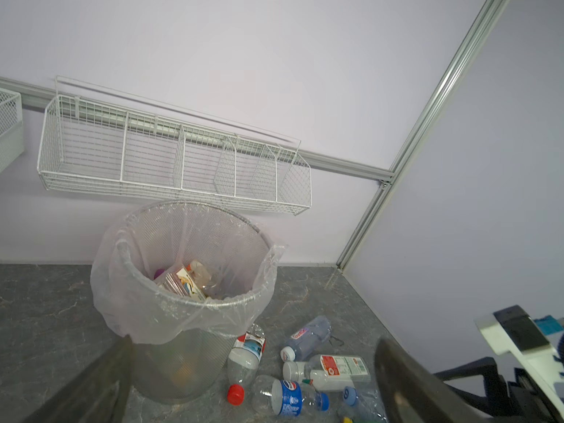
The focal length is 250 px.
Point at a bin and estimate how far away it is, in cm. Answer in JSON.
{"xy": [140, 306], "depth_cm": 29.9}
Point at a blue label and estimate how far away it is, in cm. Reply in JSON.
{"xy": [291, 408], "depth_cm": 47.6}
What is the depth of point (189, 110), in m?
0.57
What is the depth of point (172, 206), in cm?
48.9
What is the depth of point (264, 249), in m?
0.47
